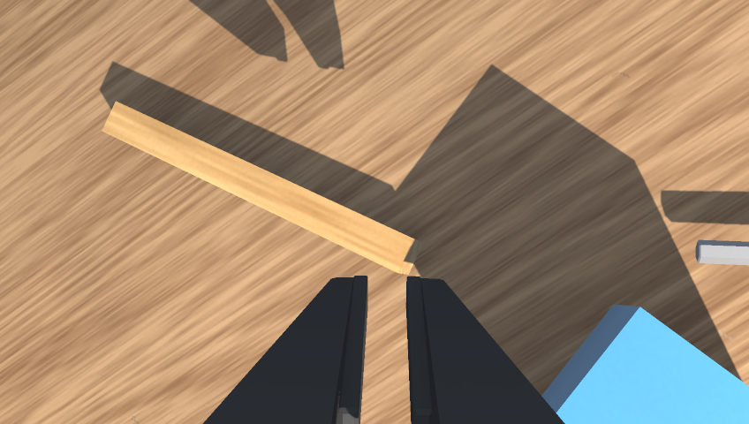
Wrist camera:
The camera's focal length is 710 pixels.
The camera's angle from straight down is 15°.
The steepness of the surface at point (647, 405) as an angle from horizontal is 0°.
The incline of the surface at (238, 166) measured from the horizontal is 0°.
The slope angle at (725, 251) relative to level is 0°.
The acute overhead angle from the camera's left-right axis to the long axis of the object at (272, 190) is 26°.
